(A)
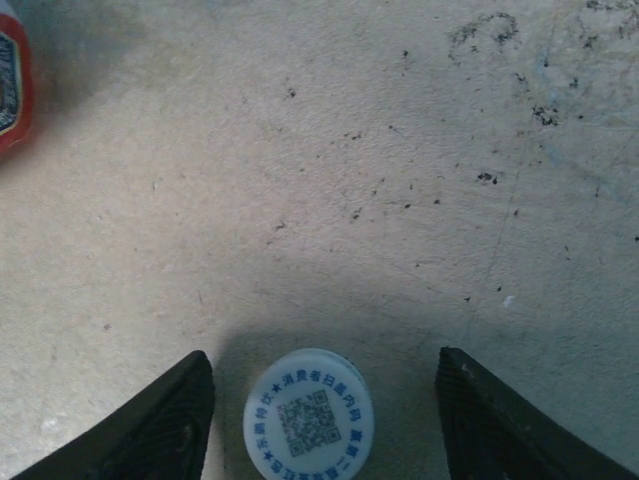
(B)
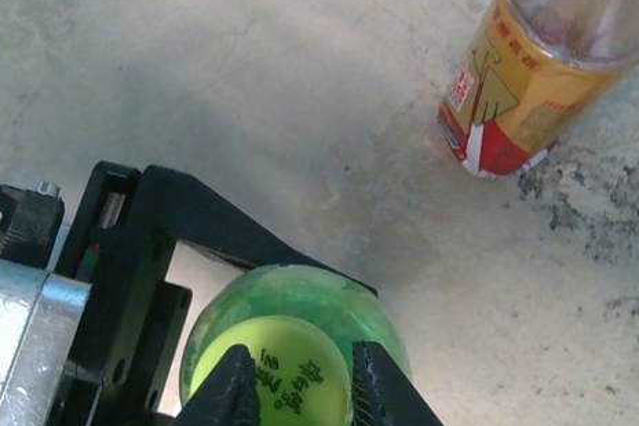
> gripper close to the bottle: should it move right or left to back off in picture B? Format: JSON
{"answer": "left"}
